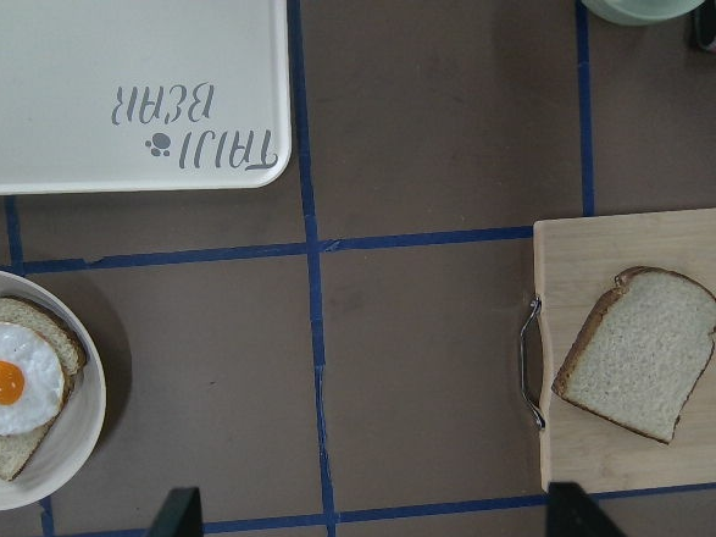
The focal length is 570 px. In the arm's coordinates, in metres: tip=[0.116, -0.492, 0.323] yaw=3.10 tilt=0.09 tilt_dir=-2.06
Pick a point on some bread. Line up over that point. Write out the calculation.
Bread: at (638, 356)
Going straight down, the gripper lands at: (329, 349)
Gap right in the picture ~ 0.254 m
Gap up in the picture ~ -0.010 m
Picture right, in the arm's axes = (cos(yaw), sin(yaw)) = (cos(3.10), sin(3.10)) = (-0.999, 0.042)
Picture up, in the arm's axes = (-sin(yaw), cos(yaw)) = (-0.042, -0.999)
Move = gap right * picture right + gap up * picture up = 0.254 * (-0.999, 0.042) + (-0.010) * (-0.042, -0.999) = (-0.253, 0.021) m
New position = tip + move = (0.116, -0.492) + (-0.253, 0.021) = (-0.137, -0.471) m
Length of the move = sqrt((-0.253)**2 + 0.021**2) = 0.254 m
Lined up to begin with (within 0.02 m)? 0.254 >= 0.02, so no
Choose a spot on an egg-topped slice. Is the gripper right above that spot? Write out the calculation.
Egg-topped slice: at (6, 378)
Going straight down, the gripper lands at: (329, 349)
Gap right in the picture ~ -0.257 m
Gap up in the picture ~ -0.012 m
Picture right, in the arm's axes = (cos(yaw), sin(yaw)) = (cos(3.10), sin(3.10)) = (-0.999, 0.042)
Picture up, in the arm's axes = (-sin(yaw), cos(yaw)) = (-0.042, -0.999)
Move = gap right * picture right + gap up * picture up = -0.257 * (-0.999, 0.042) + (-0.012) * (-0.042, -0.999) = (0.257, 0.001) m
New position = tip + move = (0.116, -0.492) + (0.257, 0.001) = (0.373, -0.491) m
Length of the move = sqrt(0.257**2 + 0.001**2) = 0.257 m
Lined up (within 0.02 m)? 0.257 >= 0.02, so no
